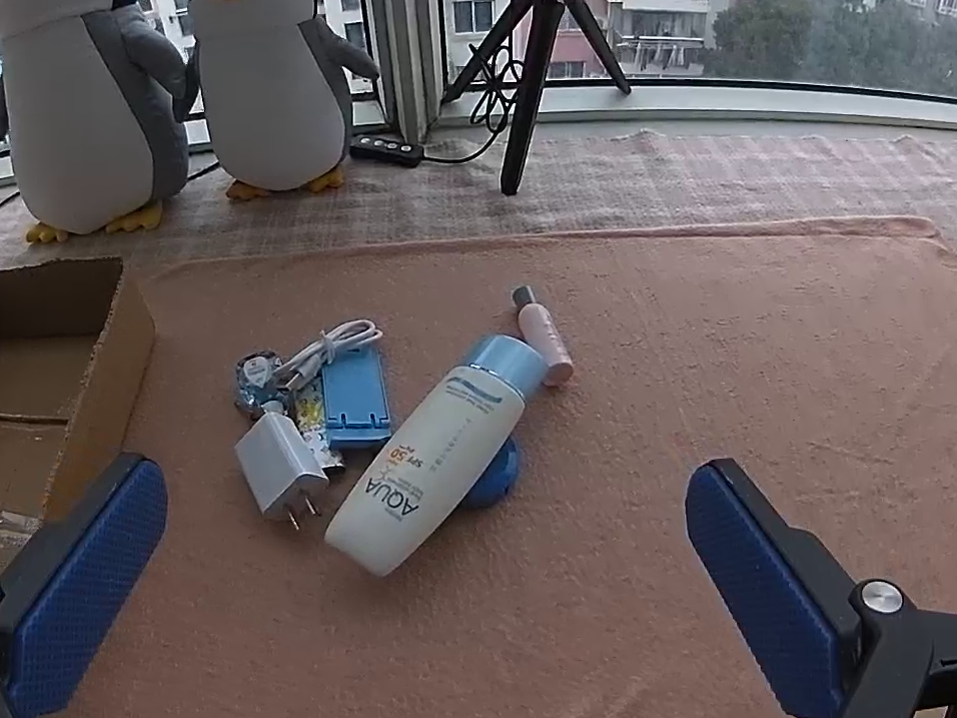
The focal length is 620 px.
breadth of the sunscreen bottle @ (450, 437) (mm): 46
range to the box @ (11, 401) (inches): 14.3
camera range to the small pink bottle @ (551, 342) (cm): 35.5
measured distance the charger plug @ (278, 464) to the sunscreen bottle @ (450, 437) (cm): 8.8
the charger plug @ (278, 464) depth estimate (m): 0.296
